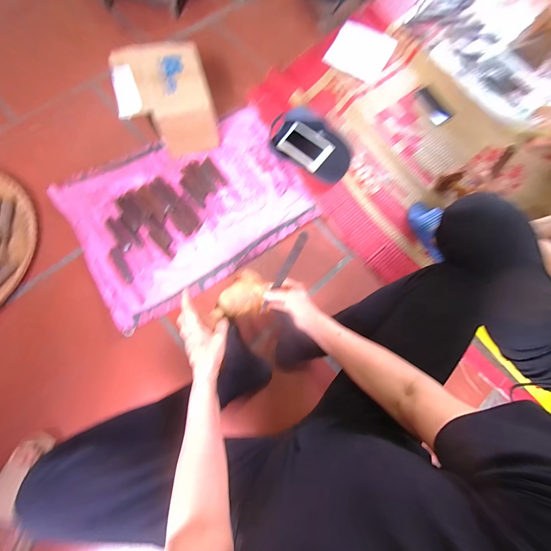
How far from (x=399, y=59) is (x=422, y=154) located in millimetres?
384

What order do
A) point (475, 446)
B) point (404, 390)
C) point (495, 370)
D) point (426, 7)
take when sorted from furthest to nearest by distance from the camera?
point (426, 7)
point (495, 370)
point (404, 390)
point (475, 446)

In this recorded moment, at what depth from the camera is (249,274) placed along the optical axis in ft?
1.915

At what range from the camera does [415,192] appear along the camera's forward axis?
0.797m

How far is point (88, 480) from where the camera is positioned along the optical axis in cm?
35.7

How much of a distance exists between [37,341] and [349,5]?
4.753 feet

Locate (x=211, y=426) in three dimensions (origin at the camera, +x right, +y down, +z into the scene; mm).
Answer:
(-99, 235, 392)

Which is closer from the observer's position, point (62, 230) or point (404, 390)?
point (404, 390)

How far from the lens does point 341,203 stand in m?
0.777

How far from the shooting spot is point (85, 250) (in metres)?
0.688

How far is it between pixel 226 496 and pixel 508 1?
180.3 centimetres

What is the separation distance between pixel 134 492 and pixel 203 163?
789mm

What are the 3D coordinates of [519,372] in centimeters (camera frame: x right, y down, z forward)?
(55.2, 21.8, 56.9)

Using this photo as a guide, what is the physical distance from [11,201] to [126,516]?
843 millimetres

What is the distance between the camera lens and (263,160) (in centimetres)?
79.1

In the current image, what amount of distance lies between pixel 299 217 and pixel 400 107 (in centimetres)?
55.7

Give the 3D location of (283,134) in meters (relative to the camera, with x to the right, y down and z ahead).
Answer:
(0.025, -0.434, 0.781)

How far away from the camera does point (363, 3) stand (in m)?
0.917

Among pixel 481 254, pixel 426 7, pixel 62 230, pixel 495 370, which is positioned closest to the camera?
pixel 481 254

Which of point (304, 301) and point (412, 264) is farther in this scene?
point (412, 264)

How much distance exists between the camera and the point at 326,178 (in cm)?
78.2

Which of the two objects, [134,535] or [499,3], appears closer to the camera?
[134,535]

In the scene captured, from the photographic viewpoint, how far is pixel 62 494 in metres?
0.337
